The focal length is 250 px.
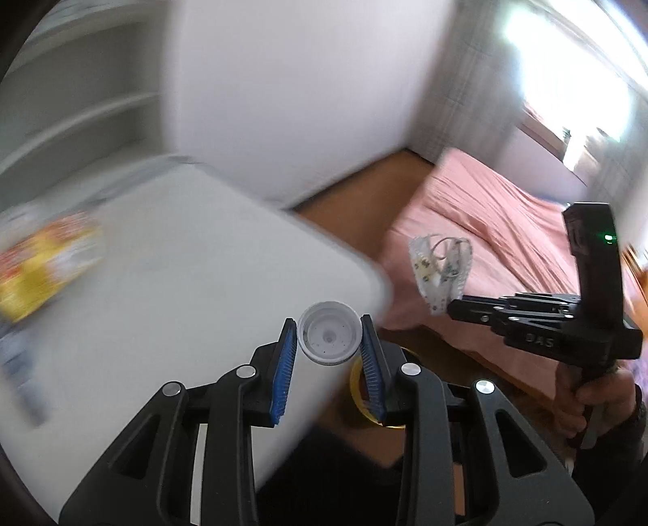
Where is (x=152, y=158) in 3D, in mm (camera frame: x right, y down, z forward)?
(-309, -187, 339)

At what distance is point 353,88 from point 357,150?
52.0cm

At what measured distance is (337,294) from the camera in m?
0.237

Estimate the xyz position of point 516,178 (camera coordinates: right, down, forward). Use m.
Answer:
(2.037, -0.898, 1.943)

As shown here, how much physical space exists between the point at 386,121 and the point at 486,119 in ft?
4.113

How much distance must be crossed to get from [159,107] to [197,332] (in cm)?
39.6

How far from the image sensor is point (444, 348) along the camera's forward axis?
37.07 inches

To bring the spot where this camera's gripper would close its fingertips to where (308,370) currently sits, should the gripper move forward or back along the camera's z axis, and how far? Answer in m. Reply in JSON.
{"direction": "forward", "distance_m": 0.050}

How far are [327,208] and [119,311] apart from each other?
1320 millimetres

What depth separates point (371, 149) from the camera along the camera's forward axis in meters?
1.723

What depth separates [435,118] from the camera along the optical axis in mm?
2139

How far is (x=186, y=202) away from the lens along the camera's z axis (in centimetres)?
27.9

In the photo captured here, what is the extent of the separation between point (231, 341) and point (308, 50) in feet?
3.122

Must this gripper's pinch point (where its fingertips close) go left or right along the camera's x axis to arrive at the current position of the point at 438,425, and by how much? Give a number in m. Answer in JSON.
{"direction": "right", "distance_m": 0.030}

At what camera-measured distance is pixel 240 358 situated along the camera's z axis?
0.572 feet

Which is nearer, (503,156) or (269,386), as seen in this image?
(269,386)

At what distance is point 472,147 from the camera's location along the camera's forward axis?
2096 millimetres

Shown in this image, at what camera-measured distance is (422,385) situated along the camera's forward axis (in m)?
0.067

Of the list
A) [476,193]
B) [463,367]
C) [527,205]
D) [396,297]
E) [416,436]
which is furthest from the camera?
[527,205]

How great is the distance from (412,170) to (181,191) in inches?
91.57

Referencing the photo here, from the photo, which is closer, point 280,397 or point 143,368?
point 280,397

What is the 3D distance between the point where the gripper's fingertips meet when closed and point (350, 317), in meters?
0.018

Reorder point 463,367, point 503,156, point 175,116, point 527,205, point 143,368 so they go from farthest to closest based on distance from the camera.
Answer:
point 503,156 → point 527,205 → point 463,367 → point 175,116 → point 143,368

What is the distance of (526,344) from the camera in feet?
0.355

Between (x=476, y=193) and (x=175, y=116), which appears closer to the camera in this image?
(x=175, y=116)

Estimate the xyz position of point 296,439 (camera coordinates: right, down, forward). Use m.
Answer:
(-0.021, 0.126, 0.145)

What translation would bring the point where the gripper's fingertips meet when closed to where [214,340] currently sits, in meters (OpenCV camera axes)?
(-0.088, 0.028, 0.047)
